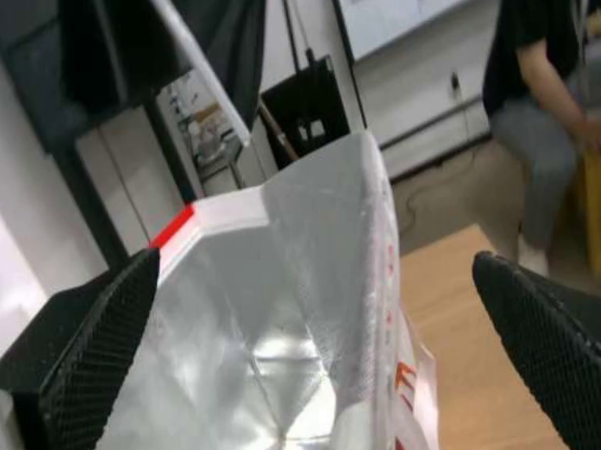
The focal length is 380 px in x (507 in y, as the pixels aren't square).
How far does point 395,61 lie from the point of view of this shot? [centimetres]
259.4cm
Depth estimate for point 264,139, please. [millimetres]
2670mm
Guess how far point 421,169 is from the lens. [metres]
2.843m
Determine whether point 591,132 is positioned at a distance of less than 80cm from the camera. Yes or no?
no
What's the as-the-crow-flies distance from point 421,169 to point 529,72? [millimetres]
1440mm
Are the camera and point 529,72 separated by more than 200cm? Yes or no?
no
